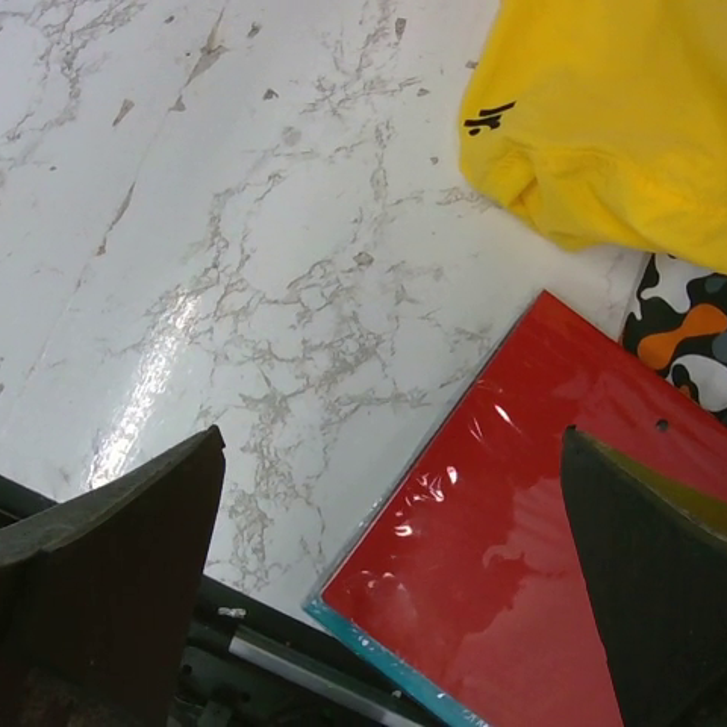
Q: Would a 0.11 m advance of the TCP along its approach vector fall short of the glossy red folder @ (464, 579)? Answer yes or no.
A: No
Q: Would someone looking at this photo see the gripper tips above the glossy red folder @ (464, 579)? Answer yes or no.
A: Yes.
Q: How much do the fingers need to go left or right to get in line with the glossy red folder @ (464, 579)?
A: About 42 mm to the right, I think.
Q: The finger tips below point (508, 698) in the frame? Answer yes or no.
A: No.
